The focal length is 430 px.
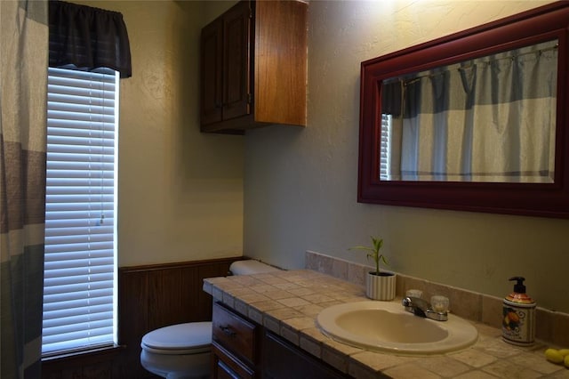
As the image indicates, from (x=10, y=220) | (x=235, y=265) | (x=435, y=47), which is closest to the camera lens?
(x=10, y=220)

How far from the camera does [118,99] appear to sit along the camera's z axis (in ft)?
7.88

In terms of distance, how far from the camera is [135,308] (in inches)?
96.2

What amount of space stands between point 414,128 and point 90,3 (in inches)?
72.3

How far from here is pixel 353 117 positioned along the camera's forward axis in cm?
185

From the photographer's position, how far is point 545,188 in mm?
1168

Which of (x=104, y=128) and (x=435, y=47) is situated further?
(x=104, y=128)

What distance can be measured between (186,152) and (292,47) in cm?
95

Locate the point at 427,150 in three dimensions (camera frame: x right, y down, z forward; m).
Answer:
(0.50, -0.14, 1.53)

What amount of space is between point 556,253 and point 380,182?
668 mm

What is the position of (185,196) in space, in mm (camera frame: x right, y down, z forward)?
(-601, 40, 2619)

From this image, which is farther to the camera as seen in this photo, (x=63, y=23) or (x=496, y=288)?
(x=63, y=23)

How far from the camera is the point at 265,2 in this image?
2033 millimetres

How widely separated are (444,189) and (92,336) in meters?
2.03

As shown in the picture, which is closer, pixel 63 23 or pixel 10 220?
pixel 10 220

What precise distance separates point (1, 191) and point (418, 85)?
4.46 ft

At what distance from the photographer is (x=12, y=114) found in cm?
119

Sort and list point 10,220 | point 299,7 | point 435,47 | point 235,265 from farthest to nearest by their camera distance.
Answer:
1. point 235,265
2. point 299,7
3. point 435,47
4. point 10,220

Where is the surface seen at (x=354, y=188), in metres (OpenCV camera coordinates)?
(0.30, -0.01, 1.85)

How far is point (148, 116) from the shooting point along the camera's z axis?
2.49 meters

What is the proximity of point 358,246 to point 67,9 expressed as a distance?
1.84 meters

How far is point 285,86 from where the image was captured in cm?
208

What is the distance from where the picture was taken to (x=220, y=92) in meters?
2.34
